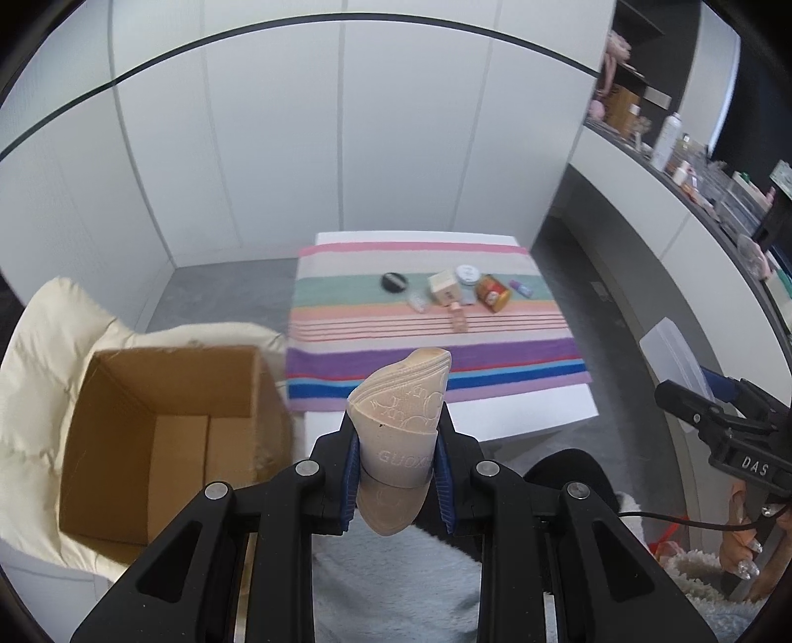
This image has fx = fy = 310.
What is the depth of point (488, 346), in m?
0.565
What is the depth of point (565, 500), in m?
0.060
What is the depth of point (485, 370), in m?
0.533
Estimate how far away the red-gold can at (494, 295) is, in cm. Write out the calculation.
Actual size ≈ 7.2 cm
Opposite edges: (477, 282), (505, 303)
Size in the image = √((505 − 477)² + (303 − 282)²) = 35 px
Distance from the camera = focal length × actual size / size in the image = 310 × 7.2 / 35 = 63.8 cm
